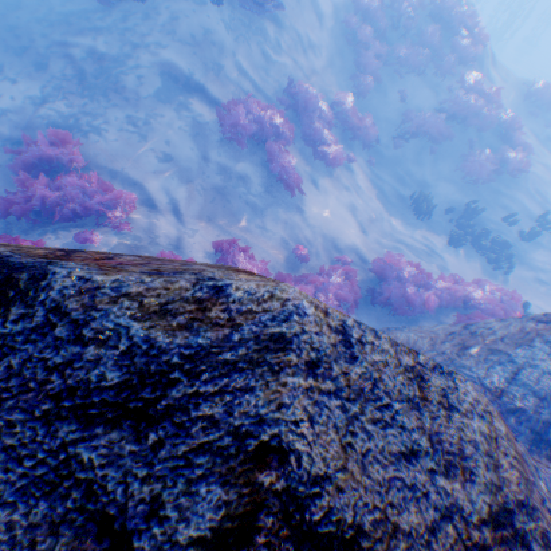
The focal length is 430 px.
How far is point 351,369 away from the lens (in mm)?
1586

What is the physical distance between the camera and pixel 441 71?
1682 cm

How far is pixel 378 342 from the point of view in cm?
176

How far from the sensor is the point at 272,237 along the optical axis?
10.6 metres

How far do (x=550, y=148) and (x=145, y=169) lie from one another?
18.6 m

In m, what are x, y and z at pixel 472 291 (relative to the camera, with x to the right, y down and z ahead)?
(4.88, 0.33, 11.24)

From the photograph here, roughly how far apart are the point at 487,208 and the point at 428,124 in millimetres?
3841

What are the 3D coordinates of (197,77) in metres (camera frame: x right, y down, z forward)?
(-2.22, -5.65, 11.50)

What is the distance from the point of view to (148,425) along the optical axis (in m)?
1.21

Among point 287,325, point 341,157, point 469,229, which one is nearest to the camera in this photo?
point 287,325

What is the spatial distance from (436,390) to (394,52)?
17.5m

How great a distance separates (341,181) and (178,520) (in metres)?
13.1

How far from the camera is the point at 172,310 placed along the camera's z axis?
1407 millimetres

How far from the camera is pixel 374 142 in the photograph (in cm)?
1593

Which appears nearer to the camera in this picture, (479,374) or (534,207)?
(479,374)

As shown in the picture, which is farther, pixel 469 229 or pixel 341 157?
pixel 469 229

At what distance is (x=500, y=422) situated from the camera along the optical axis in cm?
244

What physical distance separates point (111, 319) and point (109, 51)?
12.4 m

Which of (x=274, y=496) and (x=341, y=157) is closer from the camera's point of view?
(x=274, y=496)

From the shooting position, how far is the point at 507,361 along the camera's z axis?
234 inches

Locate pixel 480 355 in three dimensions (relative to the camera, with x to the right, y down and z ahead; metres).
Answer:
(2.75, 1.05, 6.20)

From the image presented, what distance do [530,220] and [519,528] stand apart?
57.0 ft

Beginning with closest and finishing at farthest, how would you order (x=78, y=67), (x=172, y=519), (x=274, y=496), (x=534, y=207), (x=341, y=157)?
(x=172, y=519)
(x=274, y=496)
(x=78, y=67)
(x=341, y=157)
(x=534, y=207)
